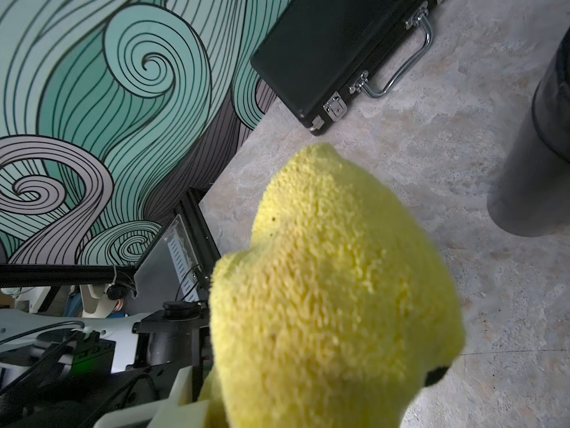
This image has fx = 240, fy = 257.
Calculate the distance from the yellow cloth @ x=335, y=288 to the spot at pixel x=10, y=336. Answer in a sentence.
The yellow cloth @ x=335, y=288 and the spot at pixel x=10, y=336 sit about 40.9 cm from each other.
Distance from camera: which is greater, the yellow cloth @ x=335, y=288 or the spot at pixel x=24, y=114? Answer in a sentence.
Between the spot at pixel x=24, y=114 and the yellow cloth @ x=335, y=288, the one that lies farther from the camera is the spot at pixel x=24, y=114.
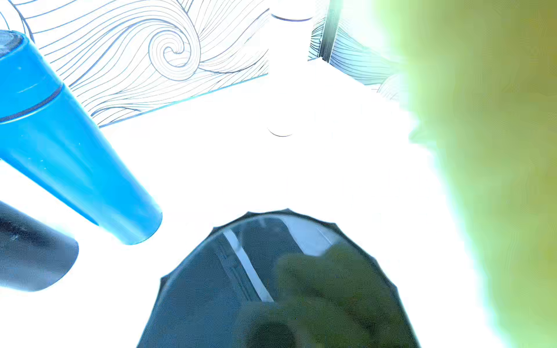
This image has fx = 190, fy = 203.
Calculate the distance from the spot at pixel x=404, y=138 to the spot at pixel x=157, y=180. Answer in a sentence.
The spot at pixel x=404, y=138 and the spot at pixel x=157, y=180 sit about 50.3 cm from each other.
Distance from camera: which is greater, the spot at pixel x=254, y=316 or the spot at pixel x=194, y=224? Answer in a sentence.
Between the spot at pixel x=194, y=224 and the spot at pixel x=254, y=316, the one that lies farther from the camera is the spot at pixel x=194, y=224.
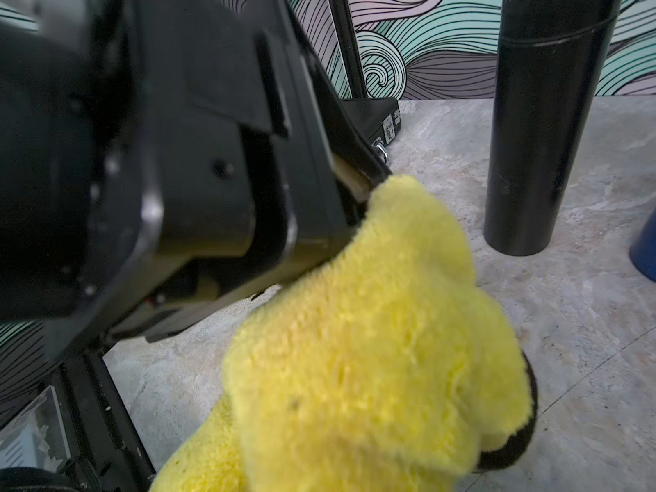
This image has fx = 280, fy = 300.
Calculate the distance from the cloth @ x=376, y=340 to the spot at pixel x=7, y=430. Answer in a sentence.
The cloth @ x=376, y=340 and the spot at pixel x=7, y=430 sit about 56.1 cm from each other.
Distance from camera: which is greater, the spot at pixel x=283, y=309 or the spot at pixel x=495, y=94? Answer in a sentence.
Between the spot at pixel x=495, y=94 and the spot at pixel x=283, y=309, the one that lies farther from the camera is the spot at pixel x=495, y=94.
